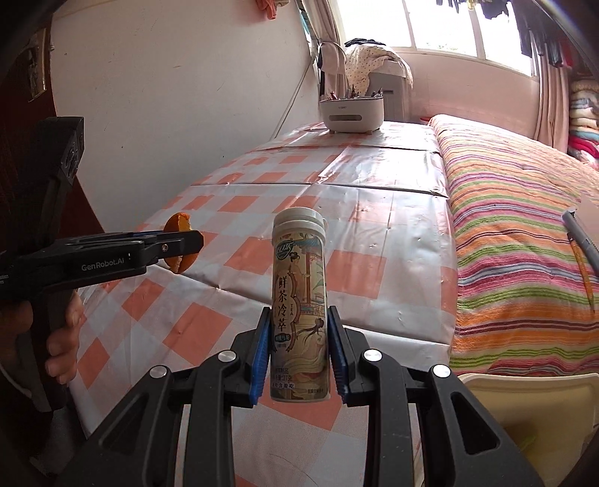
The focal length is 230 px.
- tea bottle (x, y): 299,306
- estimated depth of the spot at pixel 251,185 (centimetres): 44
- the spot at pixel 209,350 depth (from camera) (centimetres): 17
